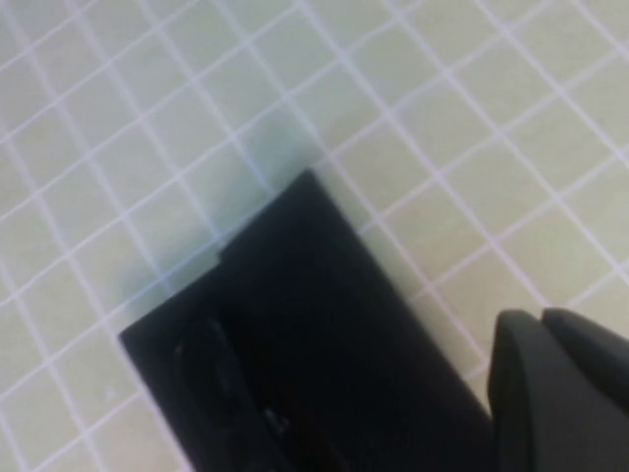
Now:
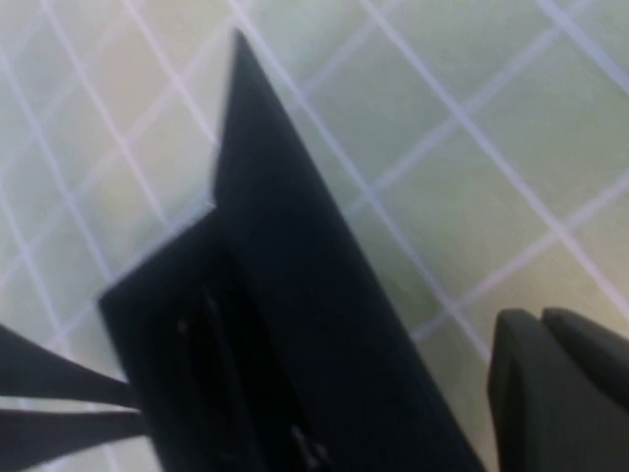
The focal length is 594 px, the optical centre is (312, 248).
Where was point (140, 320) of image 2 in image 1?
[166, 339]
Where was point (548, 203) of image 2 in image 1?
[427, 269]
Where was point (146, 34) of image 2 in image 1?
[143, 135]
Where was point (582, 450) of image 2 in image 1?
on the gripper
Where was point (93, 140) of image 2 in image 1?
[90, 207]
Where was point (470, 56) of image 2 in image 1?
[382, 181]
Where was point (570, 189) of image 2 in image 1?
[439, 262]
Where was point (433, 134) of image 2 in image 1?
[360, 225]
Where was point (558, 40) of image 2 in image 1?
[431, 179]
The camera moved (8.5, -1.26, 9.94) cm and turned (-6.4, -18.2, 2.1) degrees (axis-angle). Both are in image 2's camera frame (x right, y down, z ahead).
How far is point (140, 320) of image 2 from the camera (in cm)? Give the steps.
Same point in image 1: (166, 339)
Lens distortion: small
With the camera's turn undone = (166, 339) rotated by (6.4, 18.2, -2.1) degrees = (360, 272)
Parallax in x = 360 − 140 = 220 px
Pixels from centre = 360 − 312 = 48 px
Depth = (focal length × move right − pixels from centre × move ahead) ÷ parallax = (594 × 8.5 − 48 × 9.94) ÷ 220 = (5049 − 477.12) ÷ 220 = 4571.88 ÷ 220 = 20.8 cm
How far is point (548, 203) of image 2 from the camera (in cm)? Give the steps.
Same point in image 1: (427, 269)
Lens distortion: small
With the camera's turn undone = (427, 269) rotated by (6.4, 18.2, -2.1) degrees = (644, 192)
Parallax in x = 644 − 548 = 96 px
Pixels from centre = 644 − 312 = 332 px
Depth = (focal length × move right − pixels from centre × move ahead) ÷ parallax = (594 × 8.5 − 332 × 9.94) ÷ 96 = (5049 − 3300.08) ÷ 96 = 1748.92 ÷ 96 = 18.2 cm
